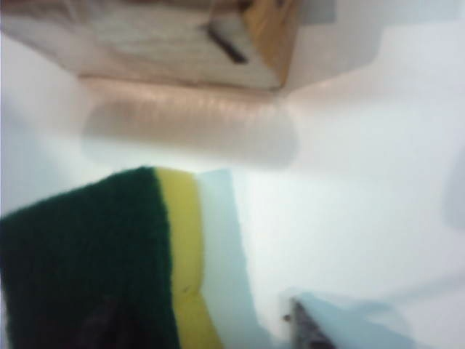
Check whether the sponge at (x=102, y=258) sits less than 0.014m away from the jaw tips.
No
